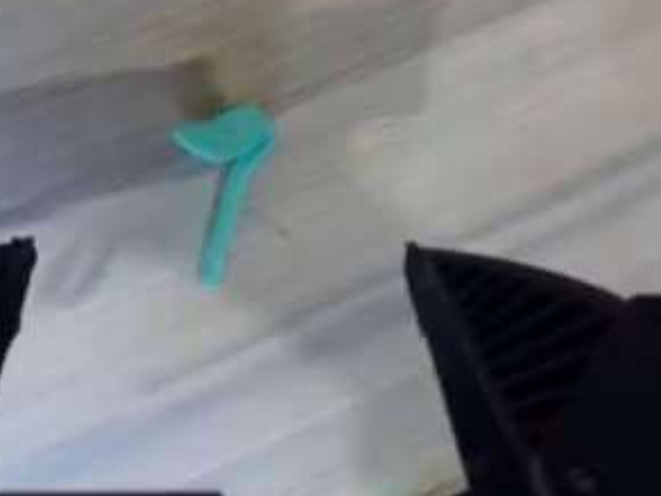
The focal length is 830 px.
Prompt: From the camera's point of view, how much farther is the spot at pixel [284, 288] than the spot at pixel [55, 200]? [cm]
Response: around 6.2 centimetres

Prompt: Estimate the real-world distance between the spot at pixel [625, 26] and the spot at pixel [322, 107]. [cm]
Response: around 11.6 centimetres

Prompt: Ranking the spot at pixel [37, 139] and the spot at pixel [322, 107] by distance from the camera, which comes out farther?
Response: the spot at pixel [322, 107]

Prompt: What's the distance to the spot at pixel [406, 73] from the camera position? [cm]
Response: around 26.9 centimetres

